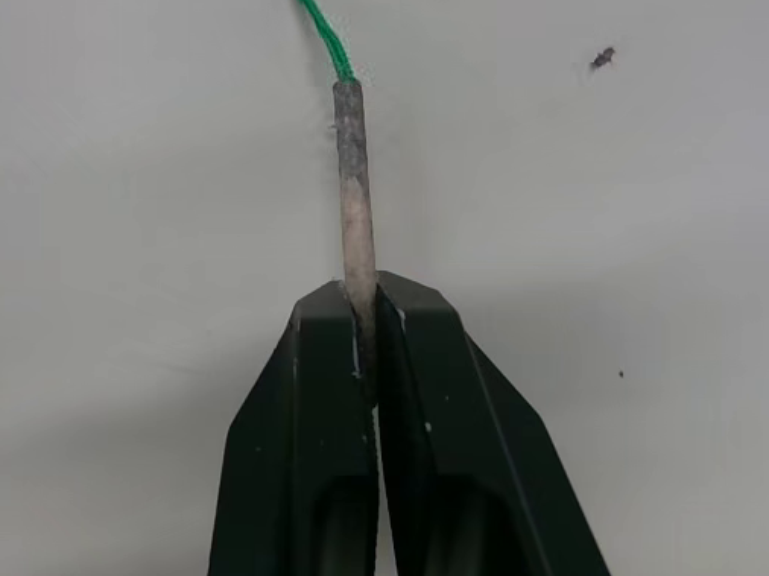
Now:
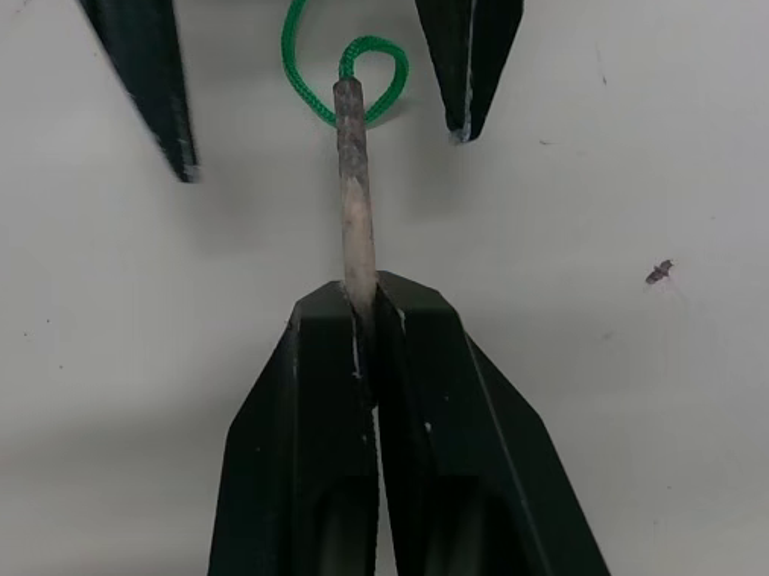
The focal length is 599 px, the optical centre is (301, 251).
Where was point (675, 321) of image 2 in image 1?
[620, 102]
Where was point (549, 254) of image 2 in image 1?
[498, 48]
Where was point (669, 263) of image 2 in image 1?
[612, 52]
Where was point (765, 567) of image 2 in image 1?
[708, 306]
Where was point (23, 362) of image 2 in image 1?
[2, 167]
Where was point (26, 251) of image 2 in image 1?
out of view
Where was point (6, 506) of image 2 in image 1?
out of view
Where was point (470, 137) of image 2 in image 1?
moved
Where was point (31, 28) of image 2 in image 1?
out of view
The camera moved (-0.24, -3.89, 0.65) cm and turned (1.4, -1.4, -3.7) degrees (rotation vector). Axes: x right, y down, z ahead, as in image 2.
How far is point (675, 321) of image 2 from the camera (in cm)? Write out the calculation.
In image 1: (620, 102)
Lens distortion: small
Without the rotation = (620, 102) rotated by (-1.4, 1.4, 3.7) degrees = (646, 137)
Shift in y = 137 - 321 = -184 px
Pixels from centre = 137 - 251 = -114 px
Depth = (focal length * move down - pixels from centre * move ahead) / shift = (599 * (-3.89) - (-114) * 0.65) / (-184) = (-2330.11 - (-74.1)) / (-184) = -2256.01 / (-184) = 12.3 cm
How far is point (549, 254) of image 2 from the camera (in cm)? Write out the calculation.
In image 1: (498, 48)
Lens distortion: small
Without the rotation = (498, 48) rotated by (-1.4, 1.4, 3.7) degrees = (525, 76)
Shift in y = 76 - 254 = -178 px
Pixels from centre = 76 - 251 = -175 px
Depth = (focal length * move down - pixels from centre * move ahead) / shift = (599 * (-3.89) - (-175) * 0.65) / (-178) = (-2330.11 - (-113.75)) / (-178) = -2216.36 / (-178) = 12.5 cm
